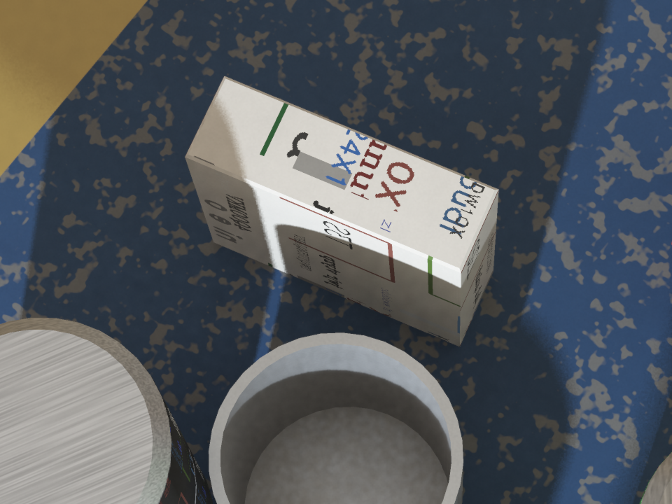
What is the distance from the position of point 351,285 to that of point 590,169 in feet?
0.273

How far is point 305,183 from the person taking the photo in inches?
25.27

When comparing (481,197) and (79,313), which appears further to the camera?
(79,313)

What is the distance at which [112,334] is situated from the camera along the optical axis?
72.0 centimetres

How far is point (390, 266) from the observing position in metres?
0.660

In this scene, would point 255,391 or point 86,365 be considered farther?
point 255,391

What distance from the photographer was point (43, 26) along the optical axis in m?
1.743

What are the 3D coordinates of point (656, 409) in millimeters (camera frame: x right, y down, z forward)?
(93, 46, 706)

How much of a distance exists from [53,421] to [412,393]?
4.38 inches

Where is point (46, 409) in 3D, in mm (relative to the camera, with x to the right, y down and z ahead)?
(-70, 38, 589)

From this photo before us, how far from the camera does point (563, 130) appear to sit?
0.731m

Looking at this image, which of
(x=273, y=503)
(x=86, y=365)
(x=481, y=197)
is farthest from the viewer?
(x=273, y=503)

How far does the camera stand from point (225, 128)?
25.48 inches

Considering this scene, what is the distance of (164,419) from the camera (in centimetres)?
59.0

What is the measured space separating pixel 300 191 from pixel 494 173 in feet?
0.340

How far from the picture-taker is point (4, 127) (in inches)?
67.86

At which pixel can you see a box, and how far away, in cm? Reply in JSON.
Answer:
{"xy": [344, 210], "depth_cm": 63.9}

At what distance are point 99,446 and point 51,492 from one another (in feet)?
0.051
